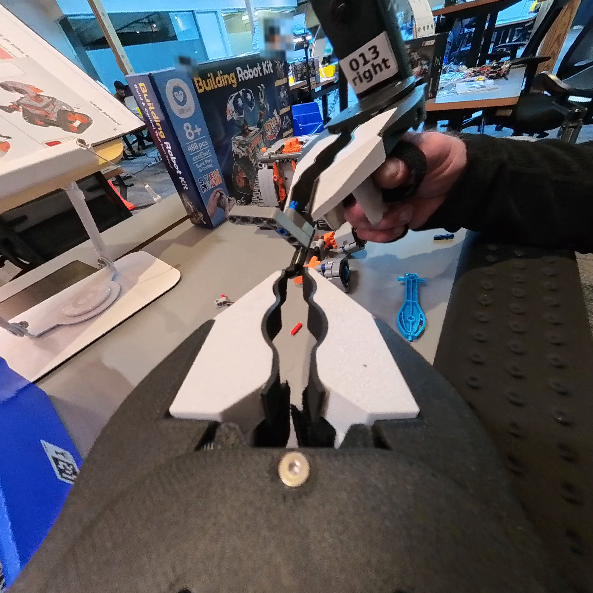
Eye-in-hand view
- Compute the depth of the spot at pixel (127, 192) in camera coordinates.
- 349 centimeters
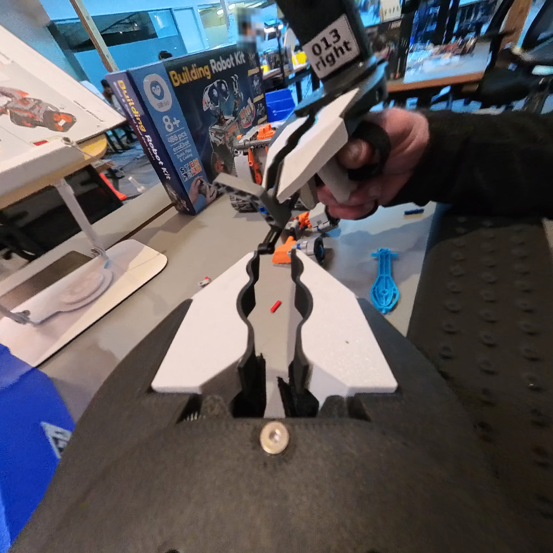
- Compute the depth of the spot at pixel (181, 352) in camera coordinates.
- 7 centimeters
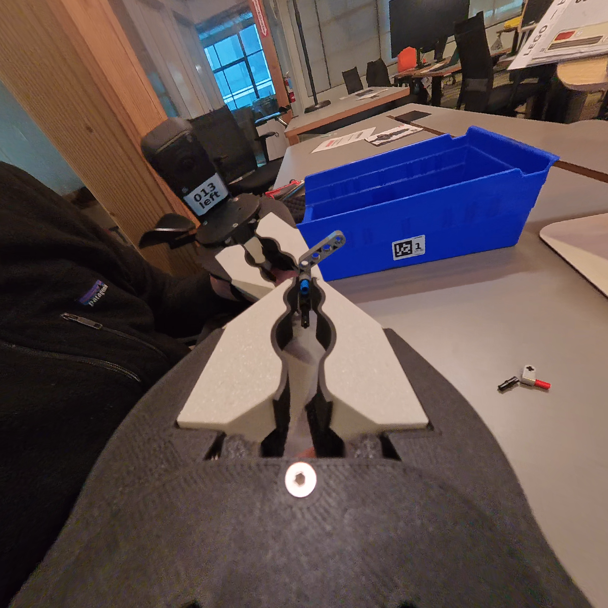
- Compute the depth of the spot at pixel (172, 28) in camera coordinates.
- 372 centimeters
